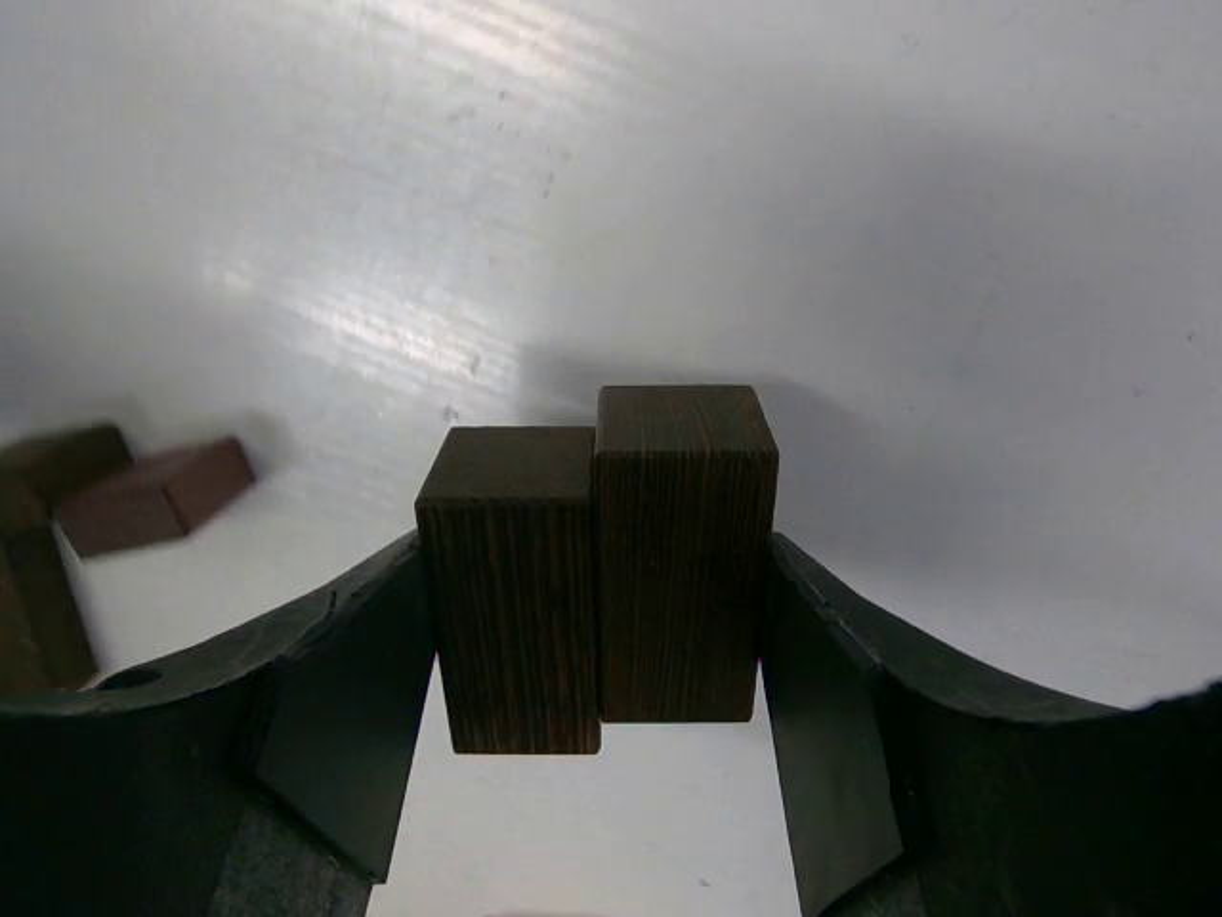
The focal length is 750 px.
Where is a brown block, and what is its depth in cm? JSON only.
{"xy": [503, 505], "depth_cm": 12.4}
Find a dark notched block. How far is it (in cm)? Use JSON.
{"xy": [172, 491], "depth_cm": 16.0}
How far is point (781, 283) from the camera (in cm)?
16.2
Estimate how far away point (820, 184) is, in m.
0.15
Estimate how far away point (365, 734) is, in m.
0.10
